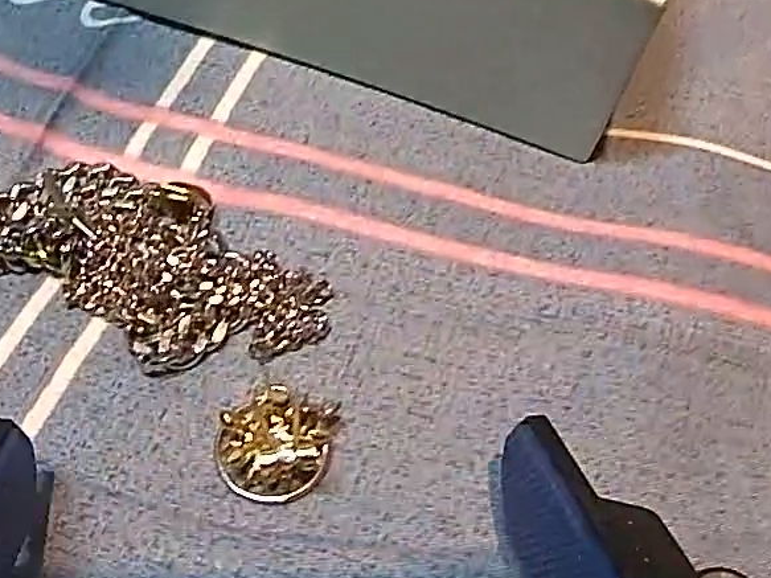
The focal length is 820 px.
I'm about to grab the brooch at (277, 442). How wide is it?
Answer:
Around 0.019 meters across.
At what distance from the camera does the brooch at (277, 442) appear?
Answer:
About 0.134 meters.
